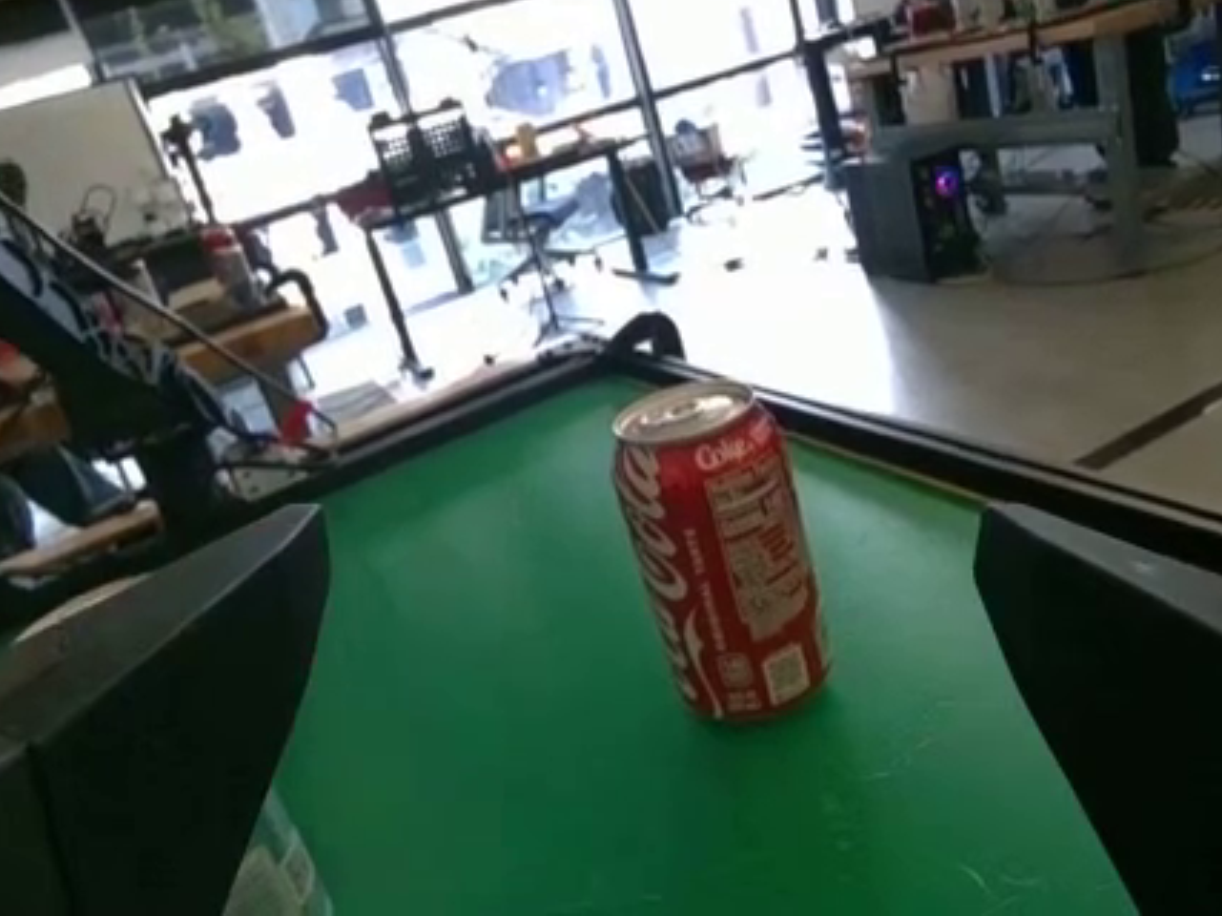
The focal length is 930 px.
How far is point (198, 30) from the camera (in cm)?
411.4
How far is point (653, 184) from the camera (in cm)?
457.2
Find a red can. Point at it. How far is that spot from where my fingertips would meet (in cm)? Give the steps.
Where the fingertips would meet: at (685, 561), depth ≈ 10.9 cm
Red can: at (722, 591), depth ≈ 32.4 cm
Forward = object depth - fingertip depth = 32.4 - 10.9 = 21.5 cm
Right of the fingertips ≈ 3.4 cm
Down from the fingertips ≈ 4.7 cm
Total distance = sqrt(forward^2 + right^2 + down^2) = sqrt(21.5^2 + 3.4^2 + 4.7^2) = 22.3 cm
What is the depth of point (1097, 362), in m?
2.387
